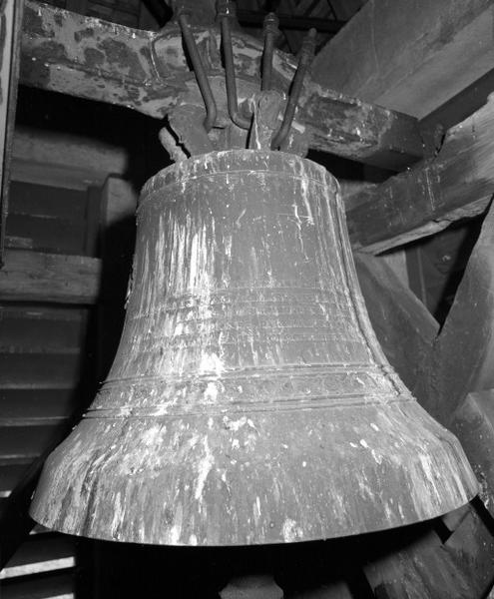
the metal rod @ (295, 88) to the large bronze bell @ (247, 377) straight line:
0.86 meters.
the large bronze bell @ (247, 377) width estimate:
0.80 meters.
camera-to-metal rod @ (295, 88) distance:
2.16 meters.
